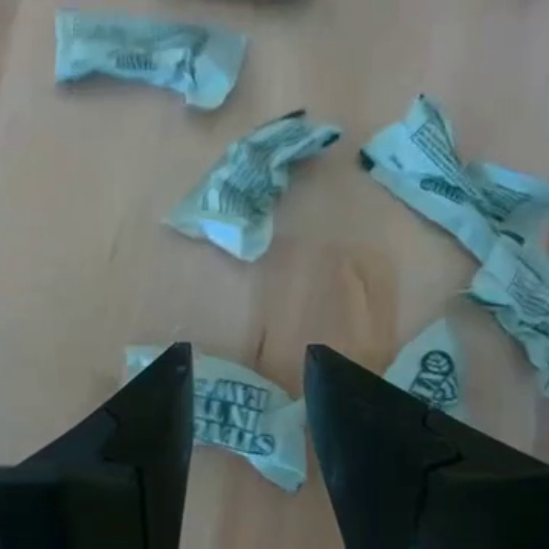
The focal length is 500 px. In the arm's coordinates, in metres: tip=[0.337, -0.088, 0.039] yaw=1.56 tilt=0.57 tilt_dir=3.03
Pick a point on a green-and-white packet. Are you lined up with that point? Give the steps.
Green-and-white packet: at (176, 55)
Going straight down, the gripper lands at: (234, 370)
Gap right in the picture ≈ -0.018 m
Gap up in the picture ≈ 0.092 m
Picture right, in the arm's axes = (cos(yaw), sin(yaw)) = (cos(1.56), sin(1.56)) = (0.011, 1.000)
Picture up, in the arm's axes = (-sin(yaw), cos(yaw)) = (-1.000, 0.011)
Move = gap right * picture right + gap up * picture up = -0.018 * (0.011, 1.000) + 0.092 * (-1.000, 0.011) = (-0.092, -0.017) m
Target = tip + move = (0.337, -0.088) + (-0.092, -0.017) = (0.245, -0.105) m
Distance to move = sqrt((-0.092)^2 + (-0.017)^2) = 0.094 m
Lined up (within 0.02 m)? 0.094 >= 0.02, so no
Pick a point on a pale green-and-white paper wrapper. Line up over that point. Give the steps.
Pale green-and-white paper wrapper: at (539, 304)
Going straight down, the gripper lands at: (234, 370)
Gap right in the picture ≈ 0.084 m
Gap up in the picture ≈ 0.018 m
Picture right, in the arm's axes = (cos(yaw), sin(yaw)) = (cos(1.56), sin(1.56)) = (0.011, 1.000)
Picture up, in the arm's axes = (-sin(yaw), cos(yaw)) = (-1.000, 0.011)
Move = gap right * picture right + gap up * picture up = 0.084 * (0.011, 1.000) + 0.018 * (-1.000, 0.011) = (-0.017, 0.084) m
Target = tip + move = (0.337, -0.088) + (-0.017, 0.084) = (0.320, -0.004) m
Distance to move = sqrt((-0.017)^2 + 0.084^2) = 0.086 m
Lined up already (within 0.02 m)? 0.086 >= 0.02, so no
